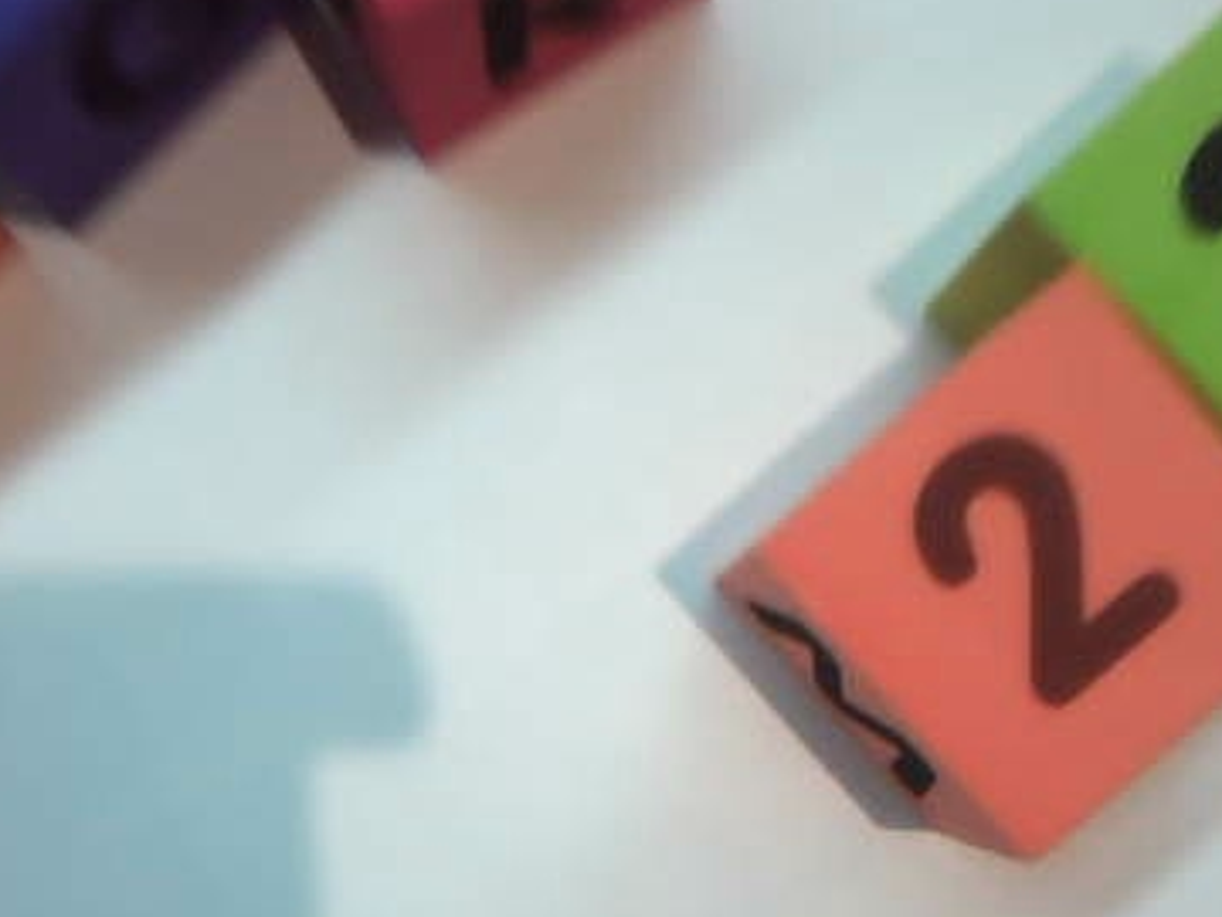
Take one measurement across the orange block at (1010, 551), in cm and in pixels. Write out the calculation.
Physical span ≈ 4.9 cm
Edges: (900, 422), (1172, 740)
Apparent span = sqrt((1172 - 900)^2 + (740 - 422)^2) = 418 px
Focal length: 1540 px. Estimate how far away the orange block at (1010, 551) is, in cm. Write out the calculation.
Depth = focal length * physical span / apparent span = 1540 * 4.9 / 418 = 18.1 cm
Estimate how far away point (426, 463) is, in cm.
23.1
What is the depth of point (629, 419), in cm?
23.0
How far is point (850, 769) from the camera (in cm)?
23.1
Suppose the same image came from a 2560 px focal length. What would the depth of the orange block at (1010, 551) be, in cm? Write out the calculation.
Depth = focal length * physical span / apparent span = 2560 * 4.9 / 418 = 30.0 cm
